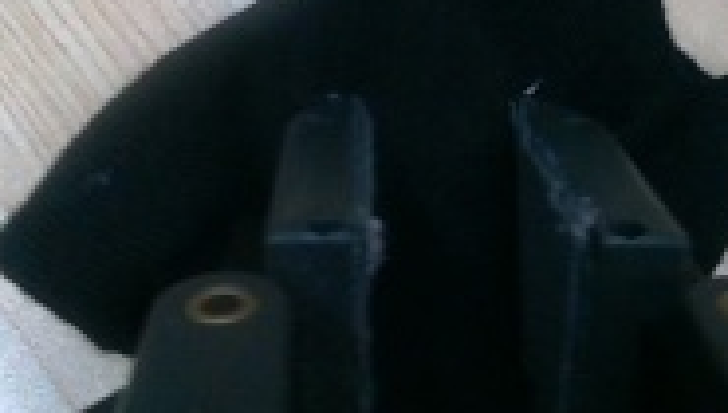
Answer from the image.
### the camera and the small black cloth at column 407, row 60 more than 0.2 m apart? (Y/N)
N

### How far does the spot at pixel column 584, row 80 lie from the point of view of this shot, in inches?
4.2 in

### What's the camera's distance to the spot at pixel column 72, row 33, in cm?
11.9 cm

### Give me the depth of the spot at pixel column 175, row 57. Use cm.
10.0 cm

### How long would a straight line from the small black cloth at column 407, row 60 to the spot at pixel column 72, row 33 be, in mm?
51 mm

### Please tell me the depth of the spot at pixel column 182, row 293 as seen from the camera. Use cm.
7.4 cm

